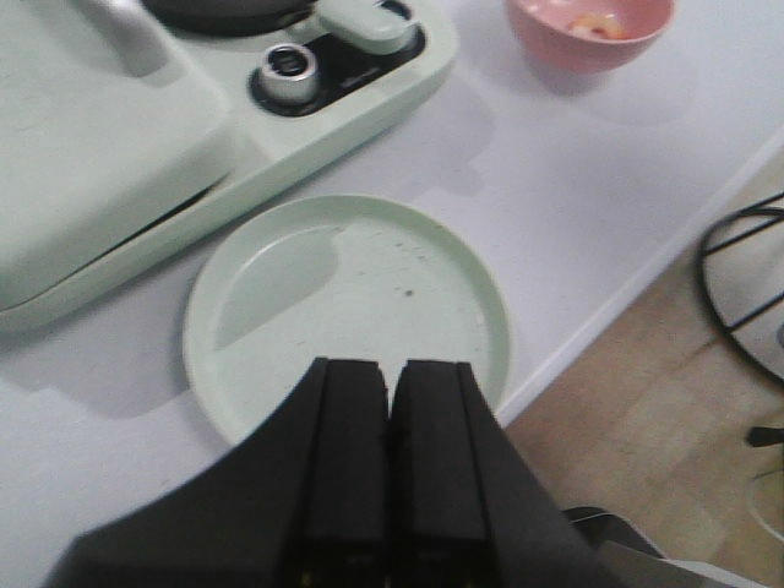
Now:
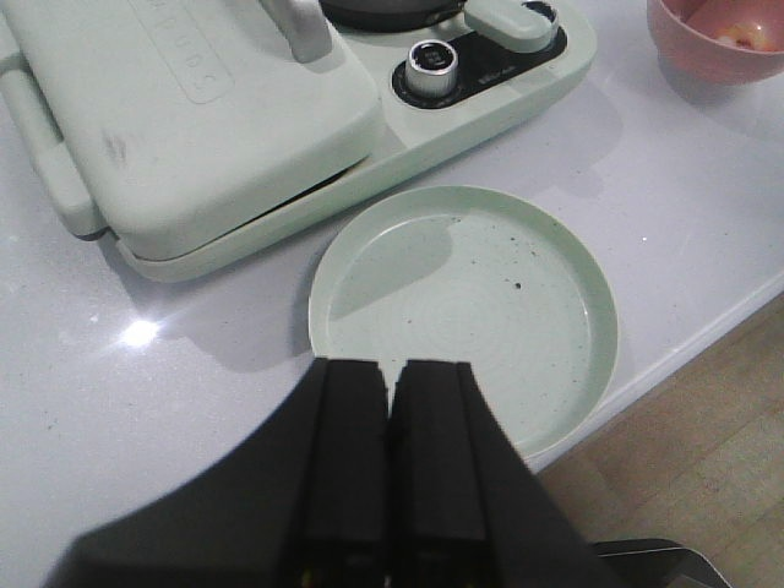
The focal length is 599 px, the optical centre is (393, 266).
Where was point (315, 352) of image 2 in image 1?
[199, 388]
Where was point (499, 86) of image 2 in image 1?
[364, 88]
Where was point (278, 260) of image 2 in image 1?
[148, 293]
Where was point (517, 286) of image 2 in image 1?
[408, 293]
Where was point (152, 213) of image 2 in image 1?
out of view
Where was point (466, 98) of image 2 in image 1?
[330, 103]
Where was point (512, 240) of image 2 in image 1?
[399, 246]
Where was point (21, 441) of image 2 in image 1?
out of view
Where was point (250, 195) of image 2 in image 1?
[97, 230]
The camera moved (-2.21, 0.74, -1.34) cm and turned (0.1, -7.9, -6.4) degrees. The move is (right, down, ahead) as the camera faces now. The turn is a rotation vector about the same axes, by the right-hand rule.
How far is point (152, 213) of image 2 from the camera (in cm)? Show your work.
In image 1: out of view, so can't triangulate
Estimated depth ≈ 30.4 cm
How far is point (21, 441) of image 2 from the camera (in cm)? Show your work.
In image 1: out of view, so can't triangulate
Estimated depth ≈ 33.7 cm
